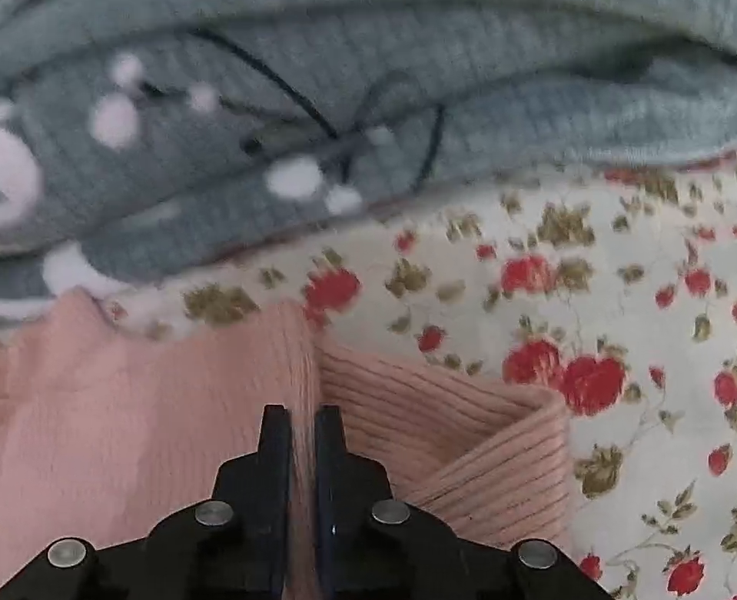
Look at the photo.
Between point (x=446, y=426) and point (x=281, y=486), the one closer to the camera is point (x=281, y=486).
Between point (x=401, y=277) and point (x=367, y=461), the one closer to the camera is point (x=367, y=461).
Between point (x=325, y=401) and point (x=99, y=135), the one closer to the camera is point (x=325, y=401).
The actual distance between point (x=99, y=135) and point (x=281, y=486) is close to 6 inches.
